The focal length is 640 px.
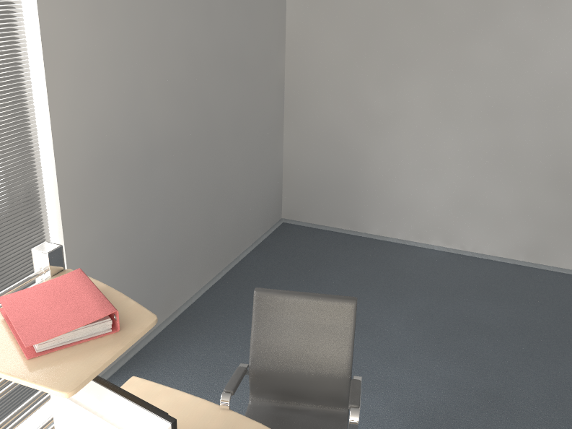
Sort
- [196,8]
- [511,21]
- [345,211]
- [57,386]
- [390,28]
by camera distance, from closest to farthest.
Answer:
[57,386], [196,8], [511,21], [390,28], [345,211]

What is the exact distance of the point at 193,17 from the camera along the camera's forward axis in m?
4.35

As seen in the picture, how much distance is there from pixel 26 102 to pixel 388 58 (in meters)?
3.34

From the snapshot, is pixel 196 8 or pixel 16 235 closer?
pixel 16 235

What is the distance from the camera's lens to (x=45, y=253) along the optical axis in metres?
2.15

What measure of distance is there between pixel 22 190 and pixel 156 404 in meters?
1.32

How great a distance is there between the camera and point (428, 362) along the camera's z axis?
14.1ft

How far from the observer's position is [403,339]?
455 cm

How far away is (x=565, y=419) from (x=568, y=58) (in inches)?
110

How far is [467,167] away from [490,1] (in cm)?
140

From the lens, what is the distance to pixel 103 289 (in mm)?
2104

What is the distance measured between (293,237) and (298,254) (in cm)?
37

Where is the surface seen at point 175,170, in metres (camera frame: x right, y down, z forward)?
(-0.77, -0.30, 4.47)

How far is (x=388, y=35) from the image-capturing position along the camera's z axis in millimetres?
5507

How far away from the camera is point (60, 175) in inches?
134

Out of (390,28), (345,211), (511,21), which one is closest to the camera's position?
(511,21)

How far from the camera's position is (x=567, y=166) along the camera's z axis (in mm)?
5304

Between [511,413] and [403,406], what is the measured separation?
64 centimetres

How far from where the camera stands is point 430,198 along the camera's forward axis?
231 inches

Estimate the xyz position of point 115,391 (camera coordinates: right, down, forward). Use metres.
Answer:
(-0.50, 0.52, 1.88)

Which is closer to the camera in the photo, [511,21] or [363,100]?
[511,21]

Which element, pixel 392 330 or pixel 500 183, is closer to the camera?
pixel 392 330

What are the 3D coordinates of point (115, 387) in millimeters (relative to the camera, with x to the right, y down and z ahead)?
(-504, 510, 1898)
